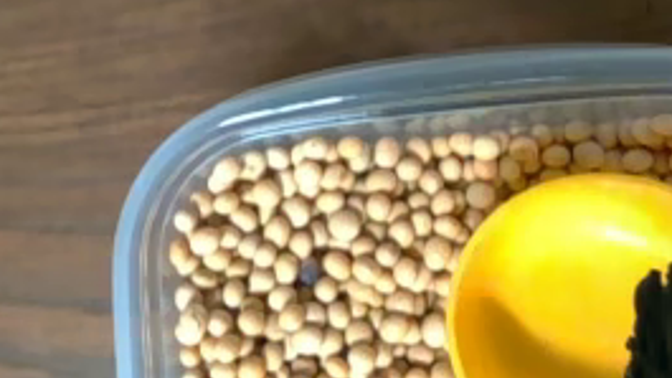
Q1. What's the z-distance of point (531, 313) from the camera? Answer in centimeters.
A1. 19.8

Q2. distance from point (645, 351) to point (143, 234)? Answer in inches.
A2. 4.8

